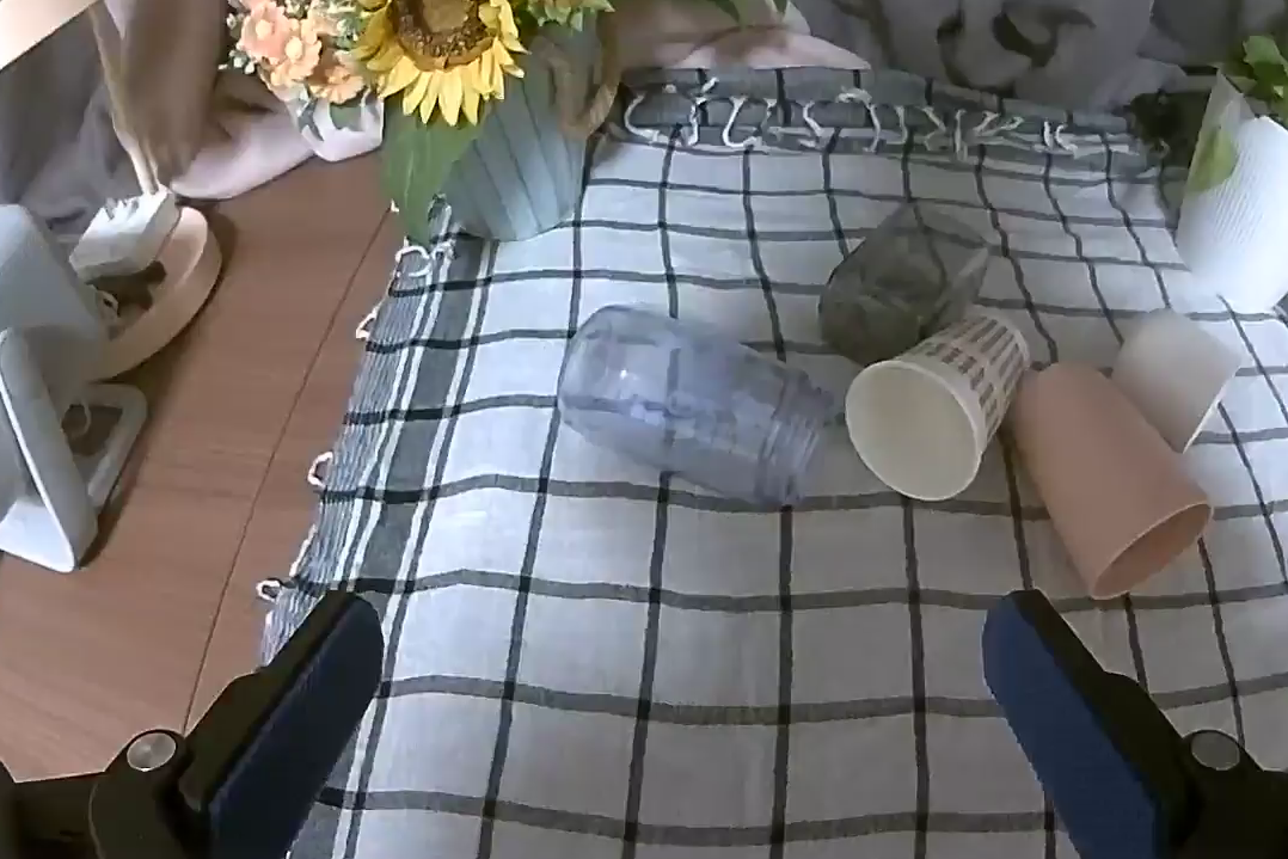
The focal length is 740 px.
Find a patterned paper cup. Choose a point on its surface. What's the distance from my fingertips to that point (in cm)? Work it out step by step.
Where the fingertips would meet: at (680, 580), depth ≈ 13.1 cm
Patterned paper cup: at (926, 410), depth ≈ 32.7 cm
Forward = object depth - fingertip depth = 32.7 - 13.1 = 19.6 cm
Right of the fingertips ≈ 11.3 cm
Down from the fingertips ≈ -2.5 cm
Straight-line distance = √(forward² + right² + down²) = √(19.6² + 11.3² + (-2.5)²) = 22.8 cm
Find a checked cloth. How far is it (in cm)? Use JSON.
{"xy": [687, 781], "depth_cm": 27.5}
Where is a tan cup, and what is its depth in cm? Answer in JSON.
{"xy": [1124, 502], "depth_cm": 28.0}
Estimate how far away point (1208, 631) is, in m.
0.30
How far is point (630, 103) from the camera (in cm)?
56.1
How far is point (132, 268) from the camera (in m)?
0.45
